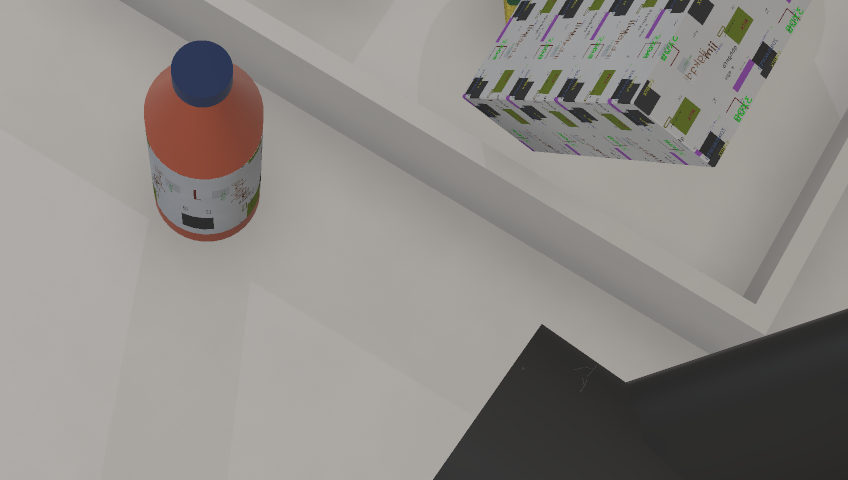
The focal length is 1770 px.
Operator: The bottle seen at column 205, row 143 — depth?
Robot: 890mm
Operator: Checking: how far is the surface at column 458, row 412 from my camera right now?
Robot: 1015mm
Operator: What's the distance from my viewpoint to the surface at column 341, row 2?
Robot: 1077mm
Operator: What distance separates the surface at column 440, row 49 from the camera?
Robot: 1075mm
Operator: The surface at column 595, row 354 — depth?
Robot: 1033mm
Operator: Quick sanity check: the surface at column 499, row 219 more than 2000mm out from the camera? Return a boolean.
Robot: False
